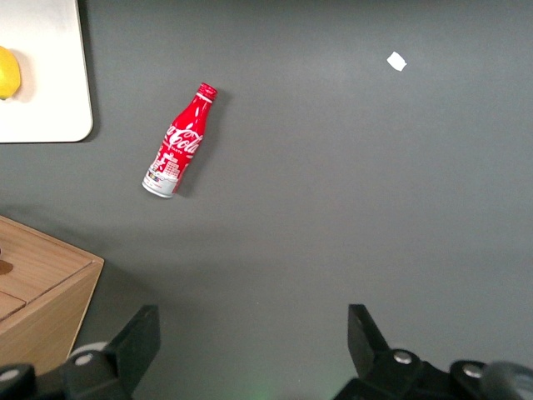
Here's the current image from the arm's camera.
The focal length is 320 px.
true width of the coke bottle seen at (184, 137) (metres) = 0.050
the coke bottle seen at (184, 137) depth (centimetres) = 48.0
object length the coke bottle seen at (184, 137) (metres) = 0.186
